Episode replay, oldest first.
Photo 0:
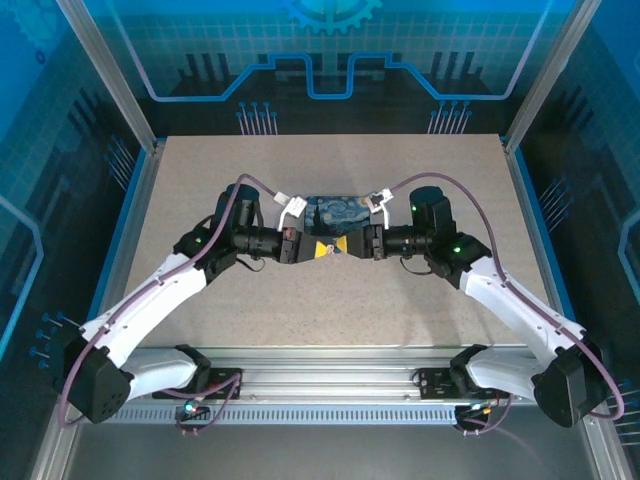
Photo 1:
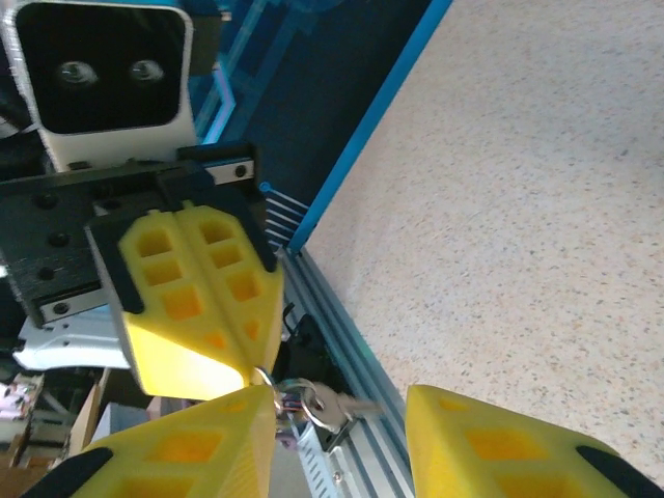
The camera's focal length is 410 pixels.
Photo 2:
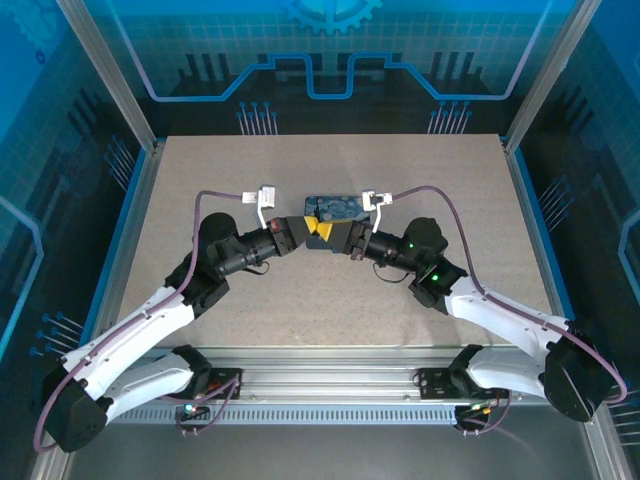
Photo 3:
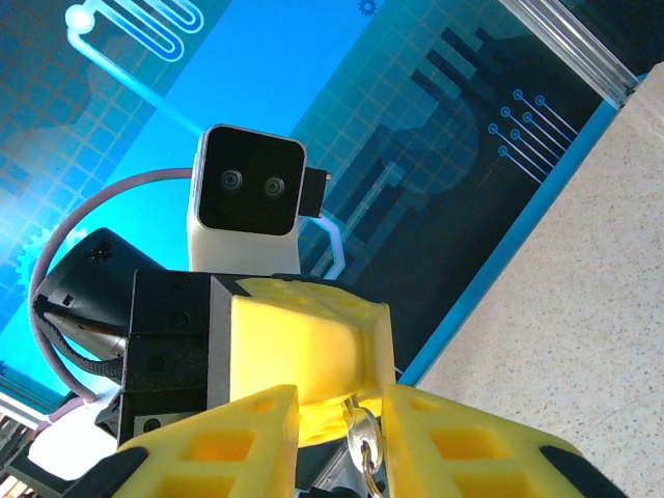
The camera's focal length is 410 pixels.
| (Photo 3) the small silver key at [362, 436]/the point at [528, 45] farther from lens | The point at [528, 45] |
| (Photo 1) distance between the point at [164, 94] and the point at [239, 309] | 7 cm |
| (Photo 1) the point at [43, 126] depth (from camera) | 12 cm |
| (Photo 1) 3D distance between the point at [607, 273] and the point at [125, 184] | 33 cm |
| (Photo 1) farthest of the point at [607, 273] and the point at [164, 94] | The point at [607, 273] |
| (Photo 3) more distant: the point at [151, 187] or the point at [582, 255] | The point at [151, 187] |
